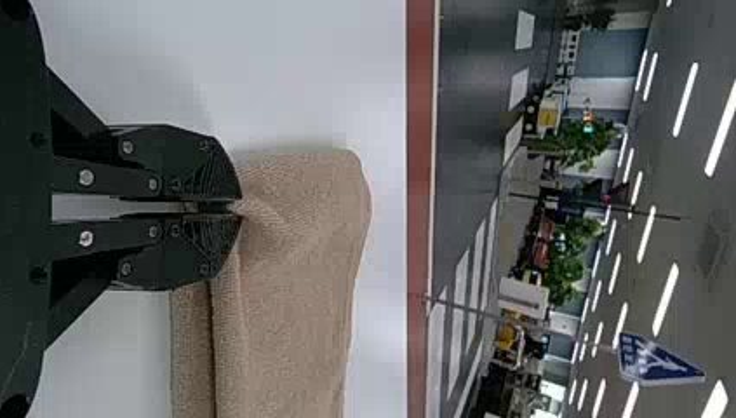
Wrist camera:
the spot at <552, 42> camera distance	35.2 feet
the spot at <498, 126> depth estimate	18.7 feet
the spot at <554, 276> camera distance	33.5 feet
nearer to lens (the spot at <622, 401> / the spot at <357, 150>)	the spot at <357, 150>
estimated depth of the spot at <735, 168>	14.3 feet
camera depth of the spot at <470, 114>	13.2 feet
